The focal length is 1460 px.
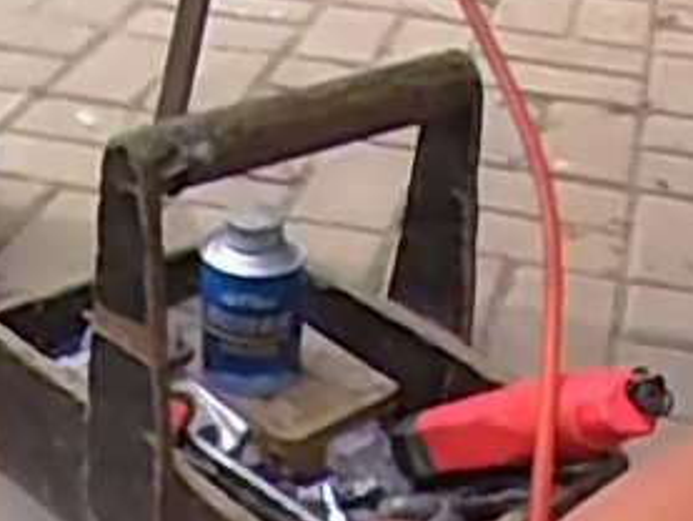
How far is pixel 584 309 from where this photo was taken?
113.9 cm

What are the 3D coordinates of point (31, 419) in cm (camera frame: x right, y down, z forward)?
(-18.6, 9.4, 86.6)

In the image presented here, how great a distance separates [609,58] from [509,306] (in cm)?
52.3

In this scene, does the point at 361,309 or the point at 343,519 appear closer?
the point at 343,519

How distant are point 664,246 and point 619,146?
20.3 cm

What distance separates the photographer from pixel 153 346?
28.91 inches

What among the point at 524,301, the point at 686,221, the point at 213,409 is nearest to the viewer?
the point at 213,409

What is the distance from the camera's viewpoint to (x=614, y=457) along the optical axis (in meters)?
0.790

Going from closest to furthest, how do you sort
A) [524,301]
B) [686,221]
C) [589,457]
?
[589,457]
[524,301]
[686,221]

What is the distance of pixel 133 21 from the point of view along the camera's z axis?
153.9 cm

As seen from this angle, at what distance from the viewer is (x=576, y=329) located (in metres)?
1.137

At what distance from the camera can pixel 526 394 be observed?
80.1cm

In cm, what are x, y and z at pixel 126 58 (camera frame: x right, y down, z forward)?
(-22.0, -20.1, 148.8)

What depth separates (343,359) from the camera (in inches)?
37.44

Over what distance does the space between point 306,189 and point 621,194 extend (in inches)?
11.76

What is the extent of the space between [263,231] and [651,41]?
2.894 feet

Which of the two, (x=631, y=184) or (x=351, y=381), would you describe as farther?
(x=631, y=184)

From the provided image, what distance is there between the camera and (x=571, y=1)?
1747mm

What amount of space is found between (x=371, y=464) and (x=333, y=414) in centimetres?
3.9

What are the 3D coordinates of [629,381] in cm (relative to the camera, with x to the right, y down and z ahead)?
(15.0, 6.4, 77.1)

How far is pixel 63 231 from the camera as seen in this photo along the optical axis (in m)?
1.188

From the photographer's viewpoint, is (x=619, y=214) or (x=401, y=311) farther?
(x=619, y=214)

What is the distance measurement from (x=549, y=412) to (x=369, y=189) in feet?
1.665
